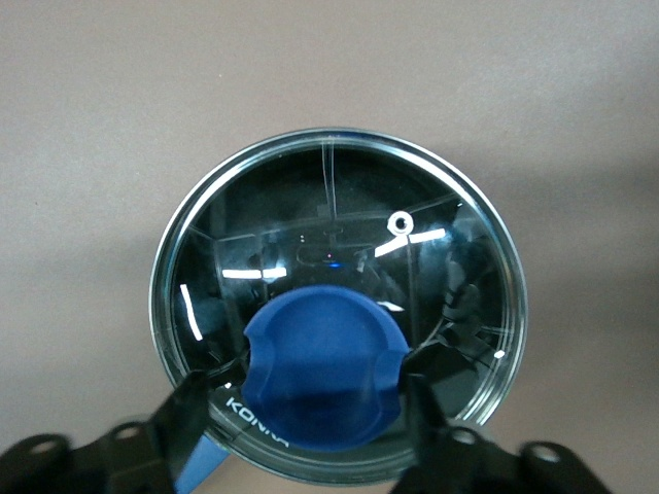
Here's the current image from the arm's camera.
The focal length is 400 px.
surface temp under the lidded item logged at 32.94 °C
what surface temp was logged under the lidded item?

The logged surface temp was 32.94 °C.

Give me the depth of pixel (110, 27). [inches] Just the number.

9.7

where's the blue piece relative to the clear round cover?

The blue piece is on the clear round cover, toward its lower middle.

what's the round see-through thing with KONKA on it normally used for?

covering a container or pot

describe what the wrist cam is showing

A round transparent lid with a blue knob and white lettering sits on a plain greyish-beige surface, with two black gripper fingers reaching in from the bottom.

